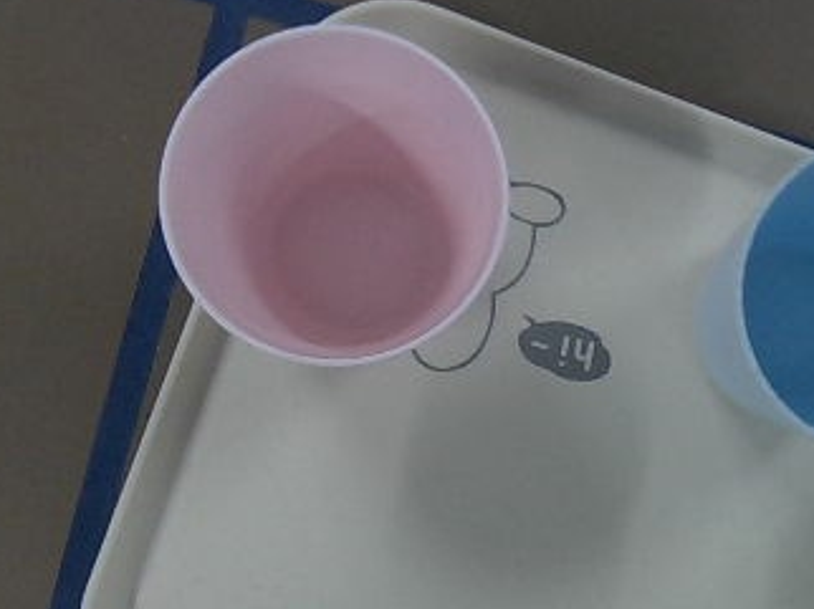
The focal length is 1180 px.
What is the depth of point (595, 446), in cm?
35.0
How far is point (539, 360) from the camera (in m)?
0.349
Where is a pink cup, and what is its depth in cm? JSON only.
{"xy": [332, 170], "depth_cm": 34.2}
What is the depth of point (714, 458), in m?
0.353
